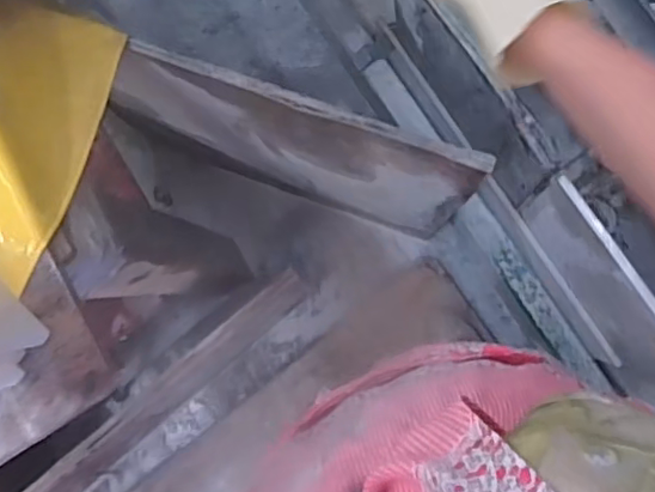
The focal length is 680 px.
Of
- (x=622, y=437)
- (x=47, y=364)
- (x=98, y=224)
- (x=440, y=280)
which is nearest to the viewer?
(x=622, y=437)

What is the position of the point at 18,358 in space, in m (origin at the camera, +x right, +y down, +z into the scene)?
(-0.213, 0.073, 0.503)

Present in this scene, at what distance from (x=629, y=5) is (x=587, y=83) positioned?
8.81 inches

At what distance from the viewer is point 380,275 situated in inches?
49.89

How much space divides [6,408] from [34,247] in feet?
0.360

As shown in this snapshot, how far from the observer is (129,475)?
50.71 inches

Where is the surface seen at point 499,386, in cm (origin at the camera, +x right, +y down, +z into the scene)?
(10.6, 8.2, 43.1)

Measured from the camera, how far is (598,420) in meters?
0.264

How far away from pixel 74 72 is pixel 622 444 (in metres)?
0.584

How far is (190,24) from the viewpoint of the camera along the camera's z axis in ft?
4.402

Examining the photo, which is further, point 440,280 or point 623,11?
point 440,280

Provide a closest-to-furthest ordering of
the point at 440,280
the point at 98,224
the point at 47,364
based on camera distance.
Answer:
the point at 47,364, the point at 98,224, the point at 440,280

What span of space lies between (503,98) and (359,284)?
0.655m

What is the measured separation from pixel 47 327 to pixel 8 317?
0.027m

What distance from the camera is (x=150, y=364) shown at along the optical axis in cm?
125.5

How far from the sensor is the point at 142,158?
1.318 meters

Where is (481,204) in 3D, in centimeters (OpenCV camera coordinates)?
(24.9, -7.1, 109.0)

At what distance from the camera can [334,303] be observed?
129.8 centimetres

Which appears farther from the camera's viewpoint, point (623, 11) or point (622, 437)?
point (623, 11)

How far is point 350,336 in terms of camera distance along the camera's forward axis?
4.229ft

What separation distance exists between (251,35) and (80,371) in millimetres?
970

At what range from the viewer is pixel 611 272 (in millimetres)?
728
